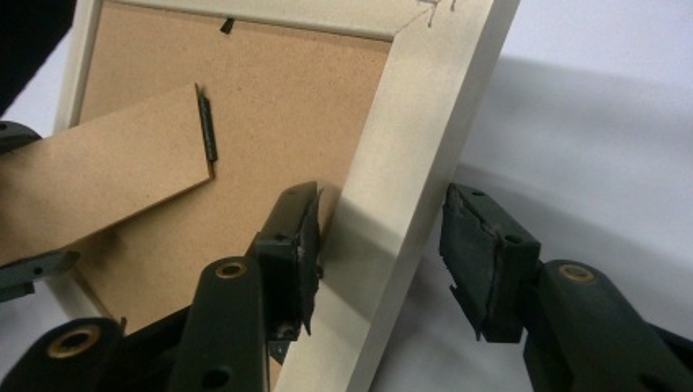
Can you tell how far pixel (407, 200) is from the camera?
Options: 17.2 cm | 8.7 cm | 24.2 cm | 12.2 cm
8.7 cm
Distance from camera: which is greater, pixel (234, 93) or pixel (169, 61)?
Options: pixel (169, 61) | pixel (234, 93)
pixel (169, 61)
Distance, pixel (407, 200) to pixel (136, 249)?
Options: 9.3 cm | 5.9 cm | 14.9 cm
14.9 cm
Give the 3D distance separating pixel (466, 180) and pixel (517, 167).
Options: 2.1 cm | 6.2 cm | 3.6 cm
2.1 cm
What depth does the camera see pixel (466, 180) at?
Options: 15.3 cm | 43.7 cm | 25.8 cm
15.3 cm
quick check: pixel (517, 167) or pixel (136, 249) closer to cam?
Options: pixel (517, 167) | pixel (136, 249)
pixel (517, 167)
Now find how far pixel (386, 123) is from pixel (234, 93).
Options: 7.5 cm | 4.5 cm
7.5 cm
